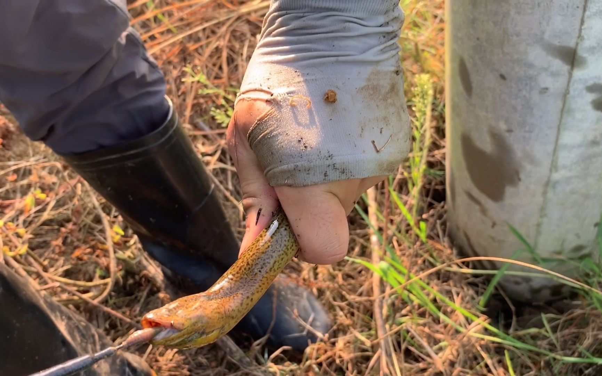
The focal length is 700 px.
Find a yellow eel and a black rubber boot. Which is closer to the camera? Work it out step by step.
Yellow eel: pixel (225, 292), depth ~ 60.6 cm
Black rubber boot: pixel (191, 227), depth ~ 81.7 cm
Depths: 60.6 < 81.7
Closer to the camera: yellow eel
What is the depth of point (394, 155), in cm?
60.7
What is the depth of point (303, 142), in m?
0.578
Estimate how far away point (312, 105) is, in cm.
58.7
